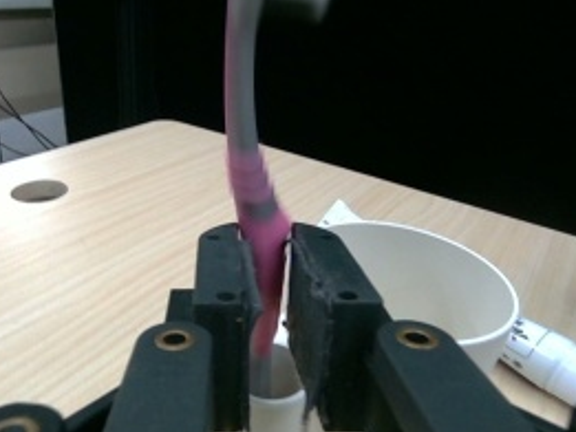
Guess how far point x=455, y=247 is from the lens. No need to be exact.
7 inches.
In this picture, how far from the camera is point x=120, y=371? No need to be exact.
9 inches.
How far is point x=475, y=419 from me, looking through this camera? No need to be exact.
2 inches.
Find the distance between point x=58, y=287 and the camera. No need to be exact.
11 inches.
What distance separates point x=363, y=263 from the camera? No need to be exact.
8 inches.
